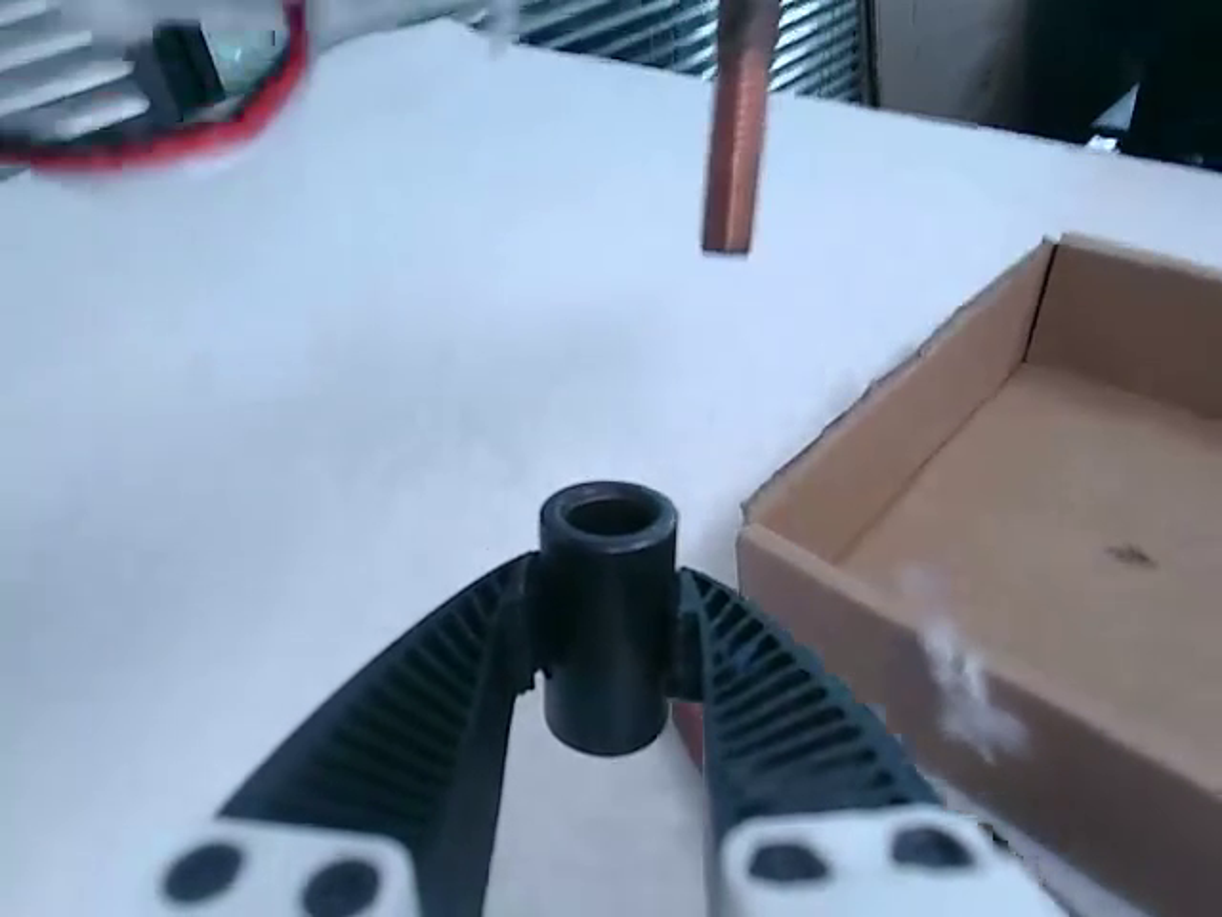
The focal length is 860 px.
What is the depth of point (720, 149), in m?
0.129
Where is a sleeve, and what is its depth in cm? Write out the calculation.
Location: (608, 660)
Opposite edges: (605, 481), (613, 755)
Size in the image = √((613 − 605)² + (755 − 481)²) = 274 px
Real size ≈ 4.0 cm
Distance = focal length × real size / size in the image = 860 × 4.0 / 274 = 12.6 cm
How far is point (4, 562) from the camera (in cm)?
25.3
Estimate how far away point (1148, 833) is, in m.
0.139
